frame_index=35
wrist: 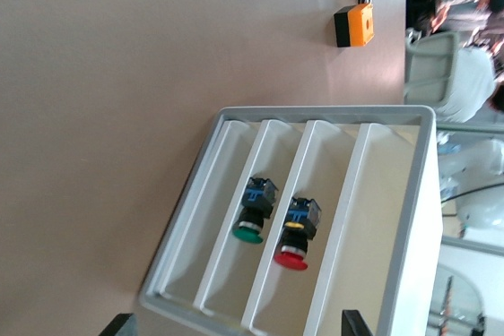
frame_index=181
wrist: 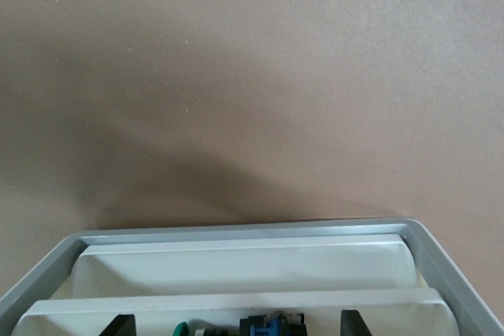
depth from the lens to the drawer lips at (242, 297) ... 20.7cm
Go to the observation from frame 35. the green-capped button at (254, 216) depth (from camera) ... 41.2cm
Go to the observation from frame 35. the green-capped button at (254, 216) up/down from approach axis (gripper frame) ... up by 0.7cm
